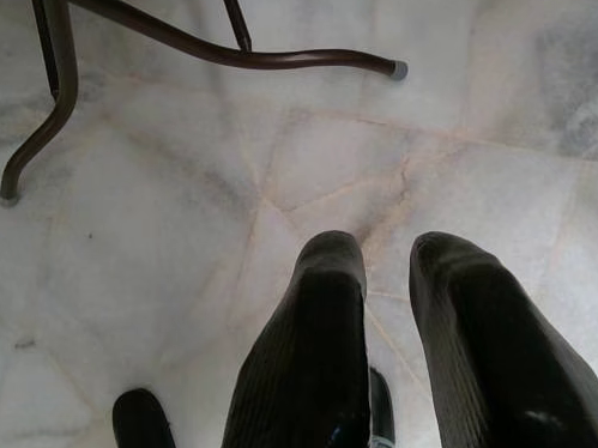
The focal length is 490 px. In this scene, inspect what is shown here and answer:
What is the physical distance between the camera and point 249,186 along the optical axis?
72.0 centimetres

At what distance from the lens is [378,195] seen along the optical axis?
68.5 cm

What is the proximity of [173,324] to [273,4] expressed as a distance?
20.90 inches

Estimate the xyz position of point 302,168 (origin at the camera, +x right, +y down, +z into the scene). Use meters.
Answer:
(0.006, -0.083, 0.712)

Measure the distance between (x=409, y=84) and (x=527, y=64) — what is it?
0.17 meters

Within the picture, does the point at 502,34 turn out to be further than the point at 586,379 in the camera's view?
Yes

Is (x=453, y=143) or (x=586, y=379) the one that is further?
(x=453, y=143)

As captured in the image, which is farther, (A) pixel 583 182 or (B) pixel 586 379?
(A) pixel 583 182

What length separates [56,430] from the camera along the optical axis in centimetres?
69.5

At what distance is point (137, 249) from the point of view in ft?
2.39

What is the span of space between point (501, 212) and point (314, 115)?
30.4cm

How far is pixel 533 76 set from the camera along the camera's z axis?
687 millimetres

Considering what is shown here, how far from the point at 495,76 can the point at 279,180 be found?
0.35 metres

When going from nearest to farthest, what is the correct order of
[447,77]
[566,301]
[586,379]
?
[586,379]
[566,301]
[447,77]

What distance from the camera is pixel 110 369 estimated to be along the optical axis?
0.70 m

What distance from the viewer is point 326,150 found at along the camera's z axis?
2.336 ft

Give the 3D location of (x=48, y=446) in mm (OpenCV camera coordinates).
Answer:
(-351, 312, 692)

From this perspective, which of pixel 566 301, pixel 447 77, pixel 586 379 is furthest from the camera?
pixel 447 77

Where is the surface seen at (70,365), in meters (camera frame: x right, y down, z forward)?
(-0.330, 0.205, 0.710)

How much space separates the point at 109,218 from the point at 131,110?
18.0 cm

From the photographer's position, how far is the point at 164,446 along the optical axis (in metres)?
0.64

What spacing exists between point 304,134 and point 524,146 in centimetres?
31.5

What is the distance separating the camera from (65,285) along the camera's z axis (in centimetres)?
73.7
